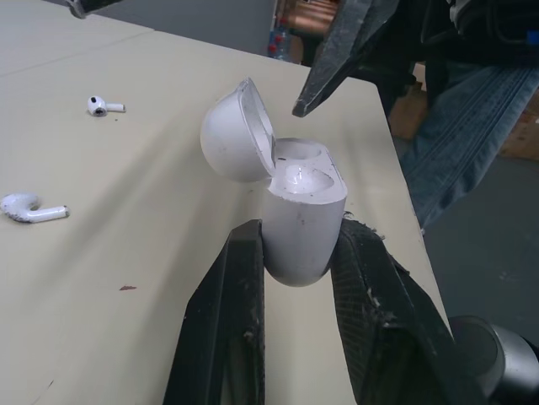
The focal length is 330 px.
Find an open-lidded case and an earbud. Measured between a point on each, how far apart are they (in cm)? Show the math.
Open-lidded case: at (306, 193), depth ~ 7.7 cm
Earbud: at (98, 107), depth ~ 29.0 cm
Offset in the image plane ~ 17.9 cm
Depth offset = 29.0 - 7.7 = 21.3 cm
Total distance = sqrt(offset in the image plane**2 + depth offset**2) = sqrt(17.9**2 + 21.3**2) = 27.8 cm
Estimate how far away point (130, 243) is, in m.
0.182
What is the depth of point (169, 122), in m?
0.307
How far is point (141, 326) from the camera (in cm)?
14.5
